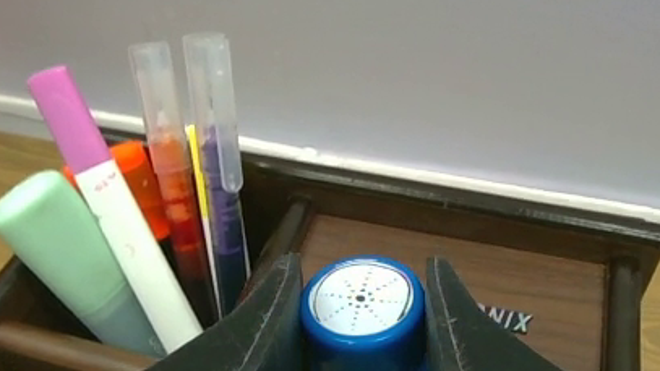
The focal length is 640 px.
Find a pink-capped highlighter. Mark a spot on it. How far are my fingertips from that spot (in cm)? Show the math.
Where the fingertips would meet: at (365, 273), depth ≈ 14.9 cm
Pink-capped highlighter: at (57, 96), depth ≈ 18.1 cm
Forward = object depth − fingertip depth = 18.1 − 14.9 = 3.2 cm
Right of the fingertips ≈ -9.0 cm
Down from the fingertips ≈ -4.6 cm
Total distance = √(forward² + right² + down²) = √(3.2² + (-9.0)² + (-4.6)²) = 10.6 cm
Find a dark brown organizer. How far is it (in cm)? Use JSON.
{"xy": [573, 268], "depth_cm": 19.2}
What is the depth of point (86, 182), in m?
0.186
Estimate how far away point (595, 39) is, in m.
0.336
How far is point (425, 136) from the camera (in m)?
0.411
